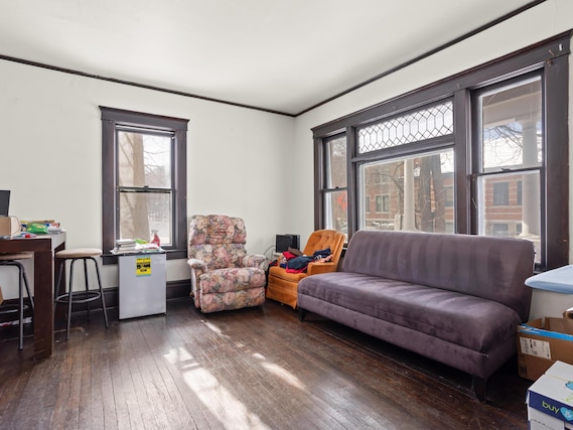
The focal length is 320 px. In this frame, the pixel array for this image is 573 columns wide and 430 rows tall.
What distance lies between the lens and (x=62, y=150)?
12.0 feet

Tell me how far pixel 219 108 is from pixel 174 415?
388cm

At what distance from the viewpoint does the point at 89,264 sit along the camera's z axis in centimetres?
381

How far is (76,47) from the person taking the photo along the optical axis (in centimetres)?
319

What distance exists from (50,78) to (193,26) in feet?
6.43

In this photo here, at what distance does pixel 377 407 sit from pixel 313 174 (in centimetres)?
346

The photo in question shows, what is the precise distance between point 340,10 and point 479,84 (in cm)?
139

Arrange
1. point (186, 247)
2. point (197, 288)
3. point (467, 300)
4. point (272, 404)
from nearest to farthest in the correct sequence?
point (272, 404) → point (467, 300) → point (197, 288) → point (186, 247)

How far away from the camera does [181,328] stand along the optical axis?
327cm

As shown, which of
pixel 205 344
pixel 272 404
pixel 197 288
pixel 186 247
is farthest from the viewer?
pixel 186 247

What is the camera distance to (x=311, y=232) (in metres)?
4.87

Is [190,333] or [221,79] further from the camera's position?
[221,79]

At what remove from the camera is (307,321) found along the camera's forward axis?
3.46 meters

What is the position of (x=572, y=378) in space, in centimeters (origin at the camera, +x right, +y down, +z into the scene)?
(147, 84, 164)

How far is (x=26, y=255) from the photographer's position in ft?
10.6

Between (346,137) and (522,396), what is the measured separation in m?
3.22

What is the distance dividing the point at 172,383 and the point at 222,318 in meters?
1.39

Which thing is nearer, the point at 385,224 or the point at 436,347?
the point at 436,347

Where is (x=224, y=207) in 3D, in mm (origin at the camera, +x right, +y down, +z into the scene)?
(-898, -101, 4684)

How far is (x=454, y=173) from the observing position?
3054 mm

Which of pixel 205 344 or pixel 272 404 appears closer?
pixel 272 404

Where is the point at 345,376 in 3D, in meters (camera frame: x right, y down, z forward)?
(0.42, 1.13, 2.27)

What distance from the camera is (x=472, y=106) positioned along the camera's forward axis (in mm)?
2988
